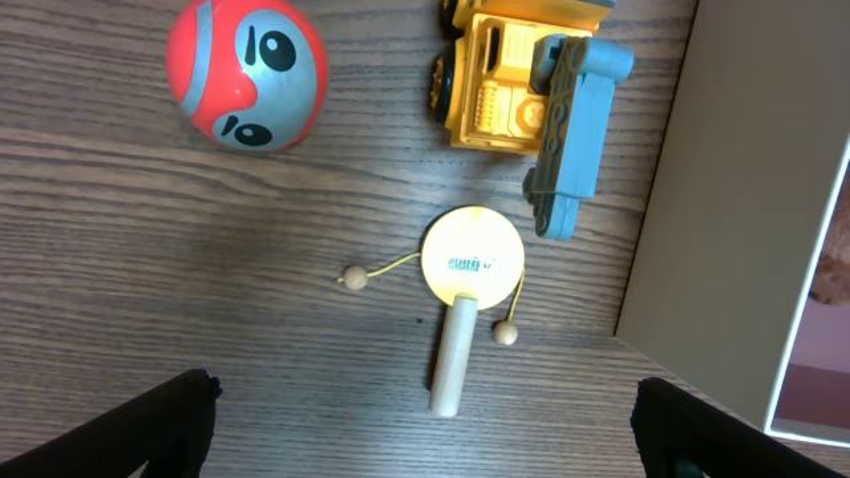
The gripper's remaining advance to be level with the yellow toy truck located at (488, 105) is 9 centimeters.
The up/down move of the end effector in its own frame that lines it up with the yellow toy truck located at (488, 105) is 5 centimeters up.
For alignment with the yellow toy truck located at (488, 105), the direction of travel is right.
